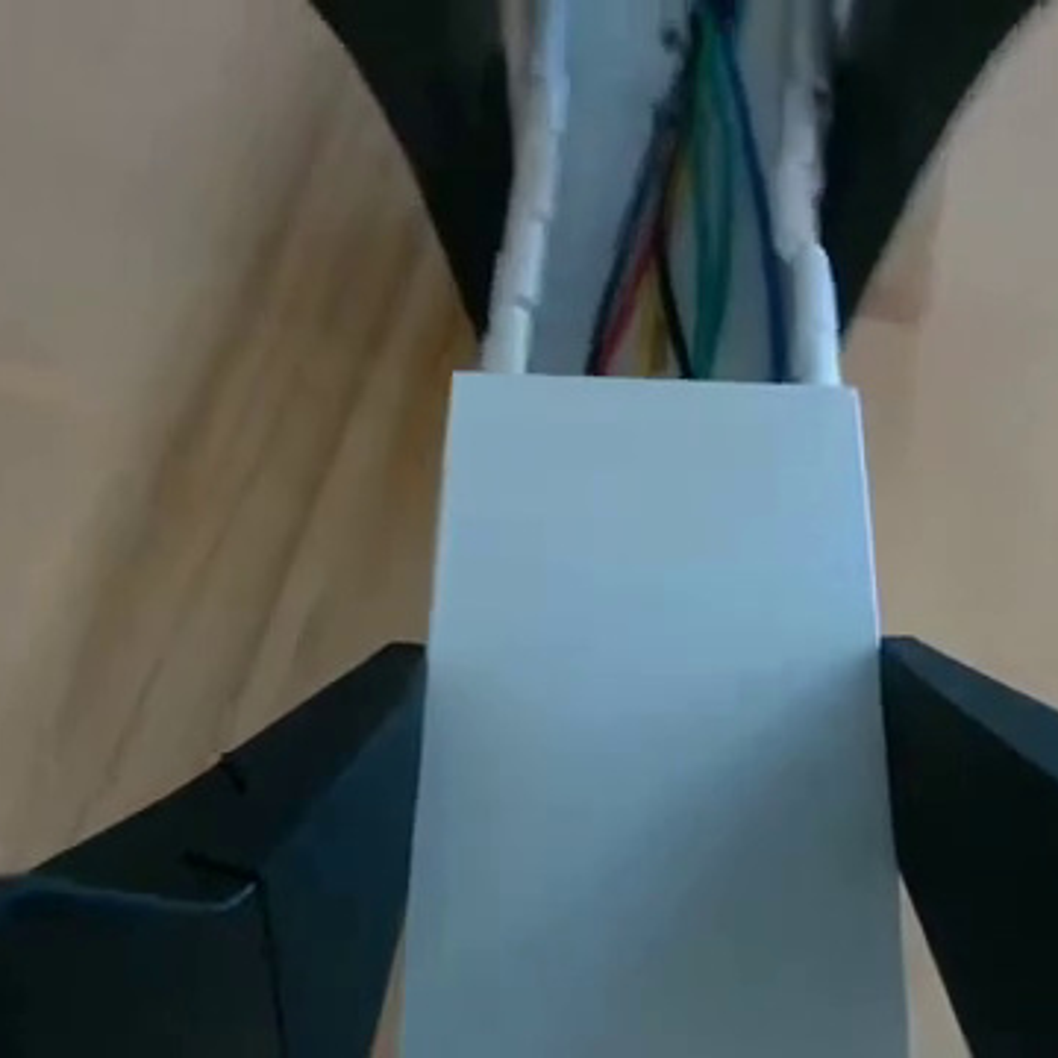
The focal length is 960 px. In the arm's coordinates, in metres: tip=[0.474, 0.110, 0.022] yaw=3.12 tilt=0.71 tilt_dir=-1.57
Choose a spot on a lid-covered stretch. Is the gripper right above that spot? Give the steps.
Lid-covered stretch: pixel (492, 733)
Spot straight below the gripper: (684, 692)
Error right in the picture ≈ -0.020 m
Error up in the picture ≈ -0.006 m
Picture right, in the arm's axes = (cos(yaw), sin(yaw)) = (cos(3.12), sin(3.12)) = (-1.000, 0.022)
Picture up, in the arm's axes = (-sin(yaw), cos(yaw)) = (-0.022, -1.000)
Move = error right × picture right + error up × picture up = -0.020 × (-1.000, 0.022) + (-0.006) × (-0.022, -1.000) = (0.020, 0.006) m
Target = tip + move = (0.474, 0.110) + (0.020, 0.006) = (0.494, 0.116) m
Distance to move = √(0.020² + 0.006²) = 0.021 m
Lined up (within 0.02 m)? 0.021 ≥ 0.02, so no
